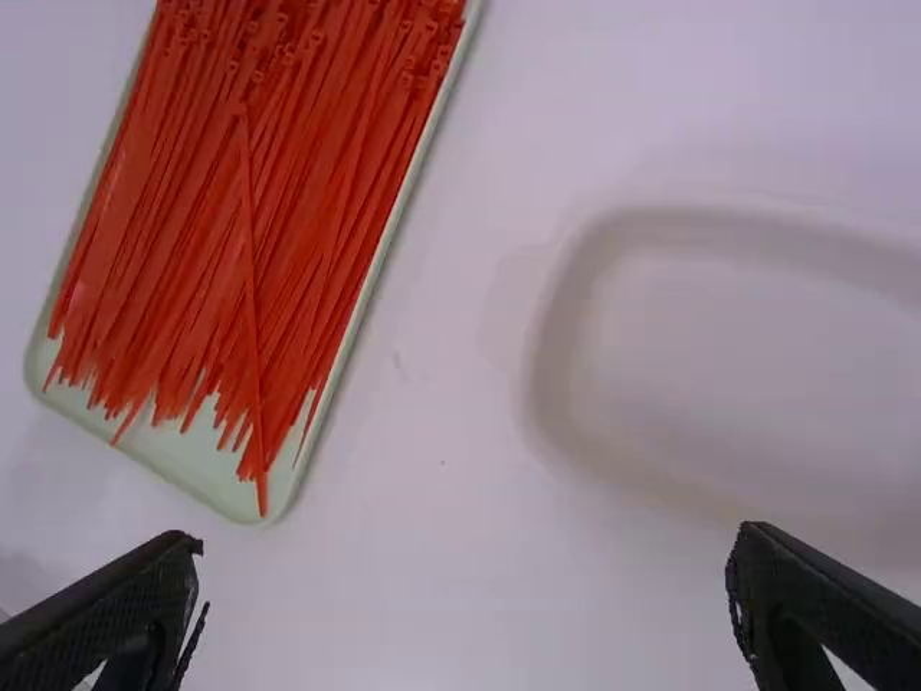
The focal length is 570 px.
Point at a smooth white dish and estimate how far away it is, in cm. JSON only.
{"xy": [554, 362], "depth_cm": 28.3}
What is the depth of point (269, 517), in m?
0.342
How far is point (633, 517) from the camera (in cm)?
27.7
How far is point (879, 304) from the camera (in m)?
0.248
